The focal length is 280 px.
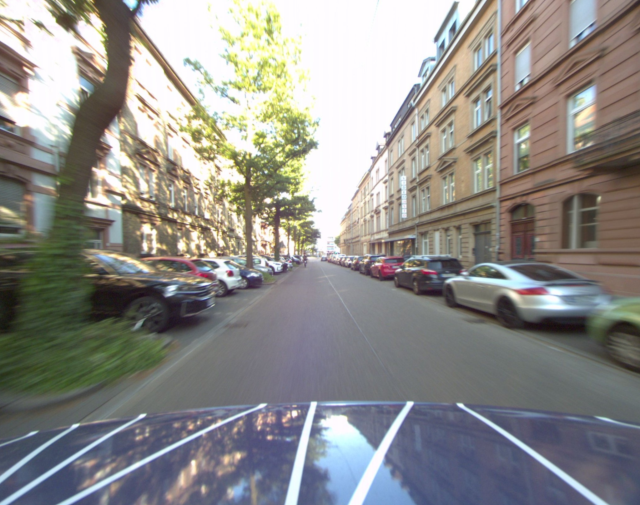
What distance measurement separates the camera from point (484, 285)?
677cm

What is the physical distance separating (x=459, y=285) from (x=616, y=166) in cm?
564

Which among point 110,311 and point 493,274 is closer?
point 110,311

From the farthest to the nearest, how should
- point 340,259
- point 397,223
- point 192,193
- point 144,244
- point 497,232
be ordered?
1. point 340,259
2. point 397,223
3. point 192,193
4. point 144,244
5. point 497,232

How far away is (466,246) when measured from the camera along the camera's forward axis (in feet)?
57.2

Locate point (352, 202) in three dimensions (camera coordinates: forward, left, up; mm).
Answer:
(68992, -7836, 11971)

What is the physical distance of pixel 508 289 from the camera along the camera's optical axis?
5.93 metres

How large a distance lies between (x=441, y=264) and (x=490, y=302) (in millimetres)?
4082

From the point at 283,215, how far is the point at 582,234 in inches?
999

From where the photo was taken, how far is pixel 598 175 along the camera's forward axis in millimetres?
8824

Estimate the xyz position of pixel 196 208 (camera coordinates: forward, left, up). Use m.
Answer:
(26.22, 11.48, 4.10)

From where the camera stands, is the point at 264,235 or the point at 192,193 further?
the point at 264,235

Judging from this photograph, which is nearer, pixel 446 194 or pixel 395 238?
pixel 446 194

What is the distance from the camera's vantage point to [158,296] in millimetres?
5354

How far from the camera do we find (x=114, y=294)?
5.19m

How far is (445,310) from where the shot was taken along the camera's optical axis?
27.9 ft

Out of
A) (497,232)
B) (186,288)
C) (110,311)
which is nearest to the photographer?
(110,311)

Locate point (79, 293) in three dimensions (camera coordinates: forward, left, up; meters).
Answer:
(4.07, 3.51, -0.60)

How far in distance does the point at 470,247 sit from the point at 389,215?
61.5 feet

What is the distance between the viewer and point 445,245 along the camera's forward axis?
2061 cm

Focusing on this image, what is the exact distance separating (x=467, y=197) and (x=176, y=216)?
20.5 meters

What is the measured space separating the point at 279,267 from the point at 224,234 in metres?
13.2

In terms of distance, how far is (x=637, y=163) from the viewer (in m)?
7.59
